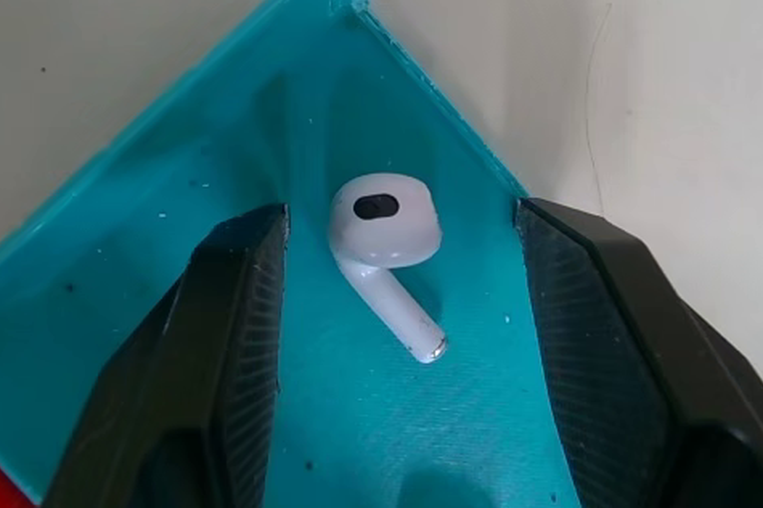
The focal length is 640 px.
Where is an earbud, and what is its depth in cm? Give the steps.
Location: (386, 227)
Edges: (382, 173), (389, 328)
Apparent size = √((389 - 382)² + (328 - 173)²) = 155 px
Physical size ≈ 2.4 cm
Distance = focal length · physical size / apparent size = 640 · 2.4 / 155 = 9.9 cm
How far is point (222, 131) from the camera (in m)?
0.102
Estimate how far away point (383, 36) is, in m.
0.104
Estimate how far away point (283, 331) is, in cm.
10.6
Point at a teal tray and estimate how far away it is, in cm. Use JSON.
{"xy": [392, 450], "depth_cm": 11.0}
